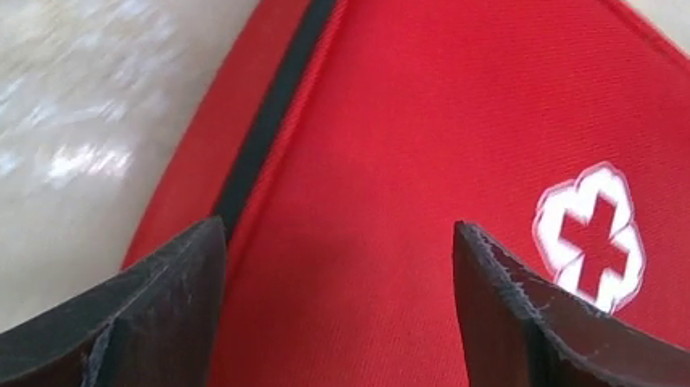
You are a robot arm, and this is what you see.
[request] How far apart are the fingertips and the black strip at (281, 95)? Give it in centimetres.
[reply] 4.9 centimetres
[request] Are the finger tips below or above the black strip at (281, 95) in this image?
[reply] below
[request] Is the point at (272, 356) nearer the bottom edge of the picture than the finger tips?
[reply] yes
